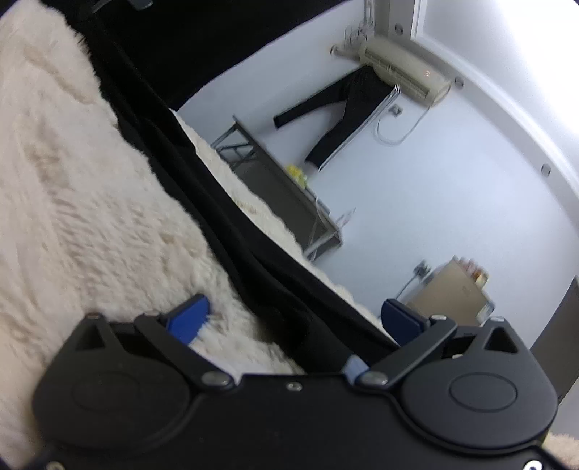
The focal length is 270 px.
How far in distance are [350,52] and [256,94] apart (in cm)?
97.5

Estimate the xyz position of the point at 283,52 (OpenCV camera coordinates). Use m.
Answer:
(-0.099, -1.553, 1.802)

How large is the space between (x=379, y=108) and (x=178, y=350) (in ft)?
7.068

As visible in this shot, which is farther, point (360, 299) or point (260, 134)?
point (260, 134)

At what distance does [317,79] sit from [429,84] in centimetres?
97.2

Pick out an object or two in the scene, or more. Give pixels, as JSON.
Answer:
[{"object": "blanket", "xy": [72, 202]}, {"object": "trousers", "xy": [224, 202]}]

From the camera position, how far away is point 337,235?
158.0 cm

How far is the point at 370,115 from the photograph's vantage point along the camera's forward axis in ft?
5.870

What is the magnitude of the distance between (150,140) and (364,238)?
1.628 metres

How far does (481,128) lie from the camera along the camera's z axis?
1700 mm

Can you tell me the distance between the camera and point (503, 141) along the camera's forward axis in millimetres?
1635

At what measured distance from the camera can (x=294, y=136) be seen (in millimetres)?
1993

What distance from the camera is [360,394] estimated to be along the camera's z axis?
5.5 cm

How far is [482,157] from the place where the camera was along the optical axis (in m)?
1.661

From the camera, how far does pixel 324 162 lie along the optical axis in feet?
5.985

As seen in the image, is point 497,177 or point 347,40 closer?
point 497,177

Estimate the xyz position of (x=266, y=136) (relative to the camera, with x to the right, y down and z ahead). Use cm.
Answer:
(-23.5, -85.4, 204.6)
